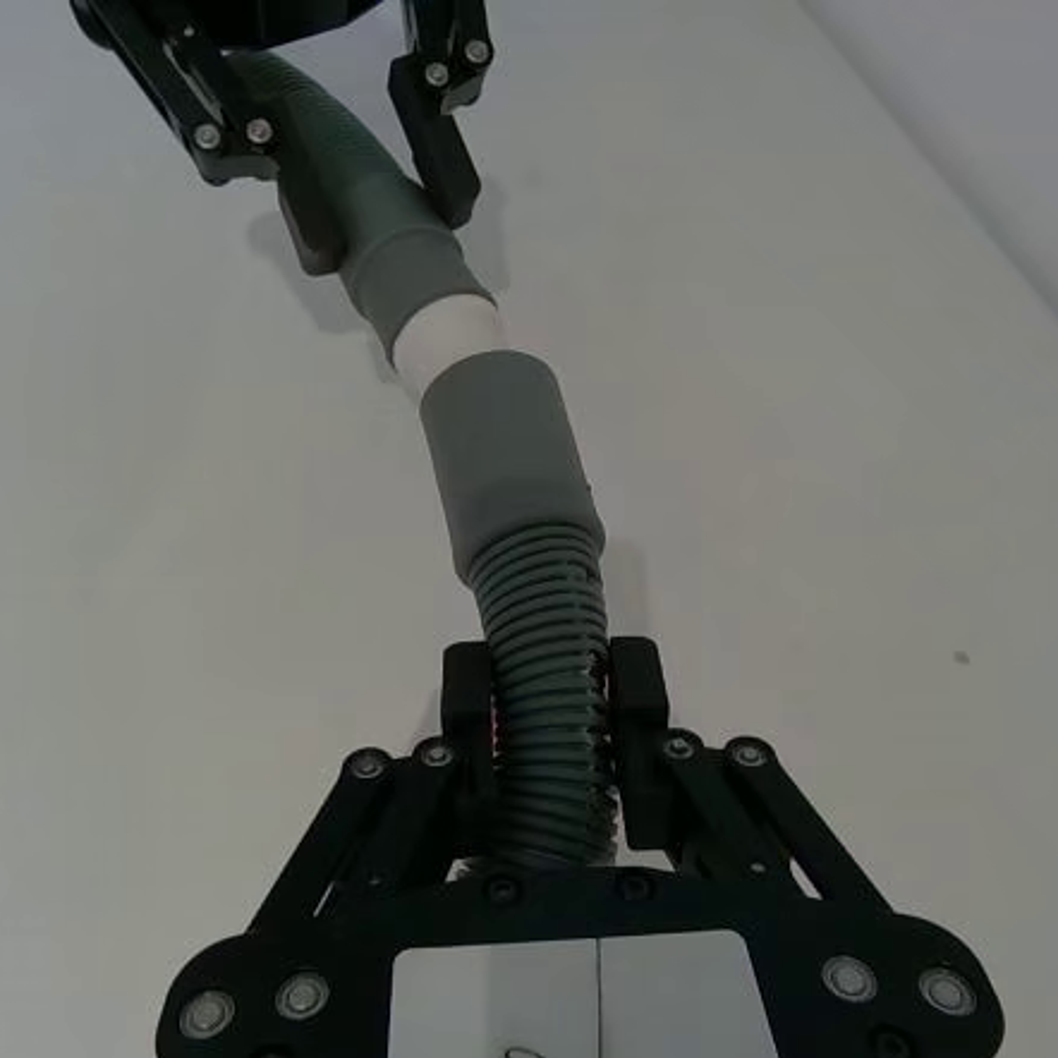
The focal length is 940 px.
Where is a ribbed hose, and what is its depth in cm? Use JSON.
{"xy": [534, 580], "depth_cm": 16.5}
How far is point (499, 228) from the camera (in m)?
0.35
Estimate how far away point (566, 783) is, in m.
0.15
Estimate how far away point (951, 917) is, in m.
0.25
